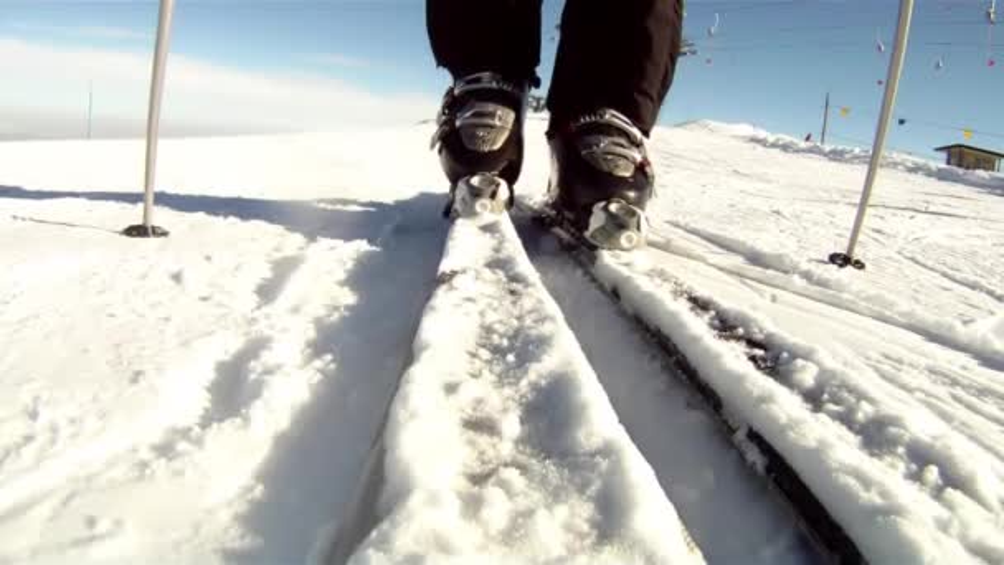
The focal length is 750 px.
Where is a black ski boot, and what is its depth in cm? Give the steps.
Location: (481, 142)
Endpoints: (474, 212), (486, 73)
Span in the image = √((486 − 474)² + (212 − 73)²) = 140 px
True span ≈ 23.0 cm
Distance = focal length × true span ÷ span in the image = 750 × 23.0 ÷ 140 = 123.2 cm
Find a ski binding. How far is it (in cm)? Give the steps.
Location: (478, 197)
Endpoints: (446, 205), (511, 189)
Span in the image = √((511 − 446)² + (205 − 189)²) = 67 px
True span ≈ 10.5 cm
Distance = focal length × true span ÷ span in the image = 750 × 10.5 ÷ 67 = 117.5 cm
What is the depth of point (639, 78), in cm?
116.5
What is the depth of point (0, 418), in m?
0.600
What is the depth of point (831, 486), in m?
0.533
